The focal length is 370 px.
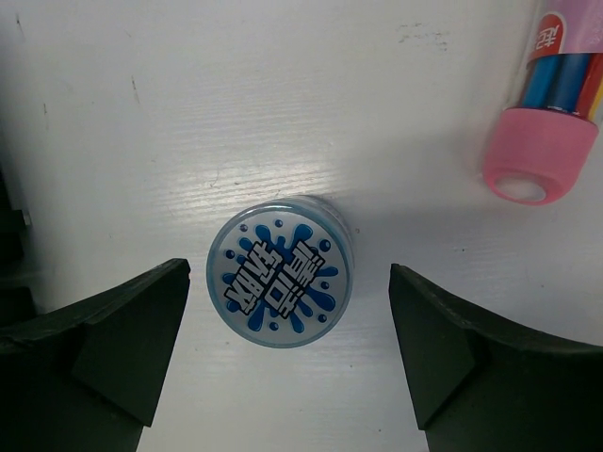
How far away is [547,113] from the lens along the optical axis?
0.164 metres

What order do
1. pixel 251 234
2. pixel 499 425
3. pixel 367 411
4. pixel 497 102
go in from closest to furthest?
pixel 499 425 < pixel 251 234 < pixel 497 102 < pixel 367 411

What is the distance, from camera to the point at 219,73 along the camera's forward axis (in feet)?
0.721

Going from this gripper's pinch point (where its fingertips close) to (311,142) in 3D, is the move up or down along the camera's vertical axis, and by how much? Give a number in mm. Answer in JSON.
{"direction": "up", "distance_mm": 68}

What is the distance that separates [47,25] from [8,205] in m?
0.118

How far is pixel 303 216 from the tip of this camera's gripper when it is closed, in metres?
0.023

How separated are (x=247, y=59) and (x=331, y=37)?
50mm

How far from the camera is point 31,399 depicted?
66 mm

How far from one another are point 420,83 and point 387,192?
63mm

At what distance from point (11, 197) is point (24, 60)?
89 mm

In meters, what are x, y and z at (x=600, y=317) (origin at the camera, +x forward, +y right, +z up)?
(0.207, 0.169, -0.050)

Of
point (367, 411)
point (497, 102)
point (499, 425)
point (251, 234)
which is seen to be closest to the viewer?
point (499, 425)

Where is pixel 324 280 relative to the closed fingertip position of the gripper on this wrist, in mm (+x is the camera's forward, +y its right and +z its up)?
(6, 16, -5)

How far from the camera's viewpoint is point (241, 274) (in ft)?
0.524

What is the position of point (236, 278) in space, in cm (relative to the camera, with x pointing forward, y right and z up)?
(16.0, -2.8, -2.1)

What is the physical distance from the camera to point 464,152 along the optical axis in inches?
8.13

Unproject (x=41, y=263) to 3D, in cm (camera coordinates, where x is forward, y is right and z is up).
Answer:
(25.1, -17.8, -2.3)

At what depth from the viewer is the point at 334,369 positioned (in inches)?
9.13

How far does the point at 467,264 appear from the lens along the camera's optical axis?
21.4 cm

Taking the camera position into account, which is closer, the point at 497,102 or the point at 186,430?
the point at 497,102

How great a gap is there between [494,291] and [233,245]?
15.4 cm

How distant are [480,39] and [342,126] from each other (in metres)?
0.087

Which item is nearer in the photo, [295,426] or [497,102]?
[497,102]

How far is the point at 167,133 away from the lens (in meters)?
0.228

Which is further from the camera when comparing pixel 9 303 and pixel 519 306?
pixel 9 303

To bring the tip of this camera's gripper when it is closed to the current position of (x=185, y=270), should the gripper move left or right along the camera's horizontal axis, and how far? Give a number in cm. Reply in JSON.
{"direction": "left", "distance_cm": 4.1}

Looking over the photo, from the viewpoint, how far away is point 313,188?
0.723 feet
